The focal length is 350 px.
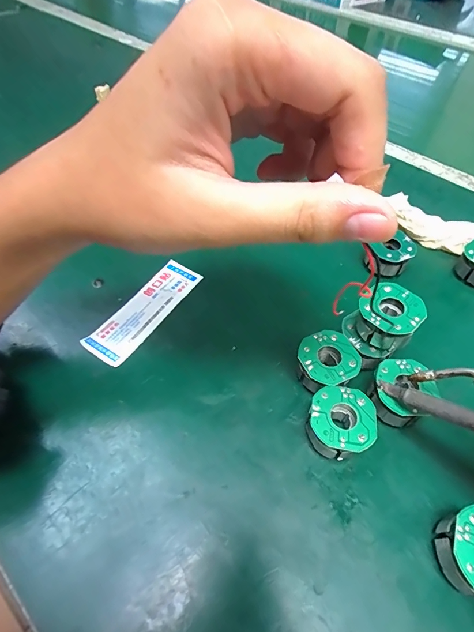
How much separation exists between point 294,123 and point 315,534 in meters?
0.168

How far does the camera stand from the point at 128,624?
0.133 metres

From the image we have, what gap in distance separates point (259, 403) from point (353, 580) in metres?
0.083

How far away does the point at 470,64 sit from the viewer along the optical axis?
2.350 ft

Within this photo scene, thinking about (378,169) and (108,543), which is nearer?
(378,169)

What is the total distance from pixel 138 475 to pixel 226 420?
4.8 cm

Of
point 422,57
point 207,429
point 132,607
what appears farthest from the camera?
point 422,57

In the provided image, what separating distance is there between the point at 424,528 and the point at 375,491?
0.92 inches

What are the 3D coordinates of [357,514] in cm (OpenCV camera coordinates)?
(5.4, 8.9, 15.5)

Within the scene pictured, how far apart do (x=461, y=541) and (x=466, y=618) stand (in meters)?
0.031

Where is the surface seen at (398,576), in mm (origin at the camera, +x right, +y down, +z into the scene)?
(66, 106, 141)

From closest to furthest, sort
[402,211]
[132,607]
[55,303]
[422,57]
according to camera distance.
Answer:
[132,607]
[55,303]
[402,211]
[422,57]

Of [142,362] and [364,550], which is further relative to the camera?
[142,362]

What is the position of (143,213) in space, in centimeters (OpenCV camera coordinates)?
(-2.7, -3.0, 10.1)

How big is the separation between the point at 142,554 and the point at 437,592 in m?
0.120

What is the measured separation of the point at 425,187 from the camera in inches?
12.07

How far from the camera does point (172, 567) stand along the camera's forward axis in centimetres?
14.4

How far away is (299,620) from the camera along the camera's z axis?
5.29 inches

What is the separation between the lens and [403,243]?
23.1 cm

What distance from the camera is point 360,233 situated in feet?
0.307

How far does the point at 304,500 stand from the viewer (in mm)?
158

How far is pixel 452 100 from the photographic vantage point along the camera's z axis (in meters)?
0.776

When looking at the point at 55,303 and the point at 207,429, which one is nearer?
the point at 207,429
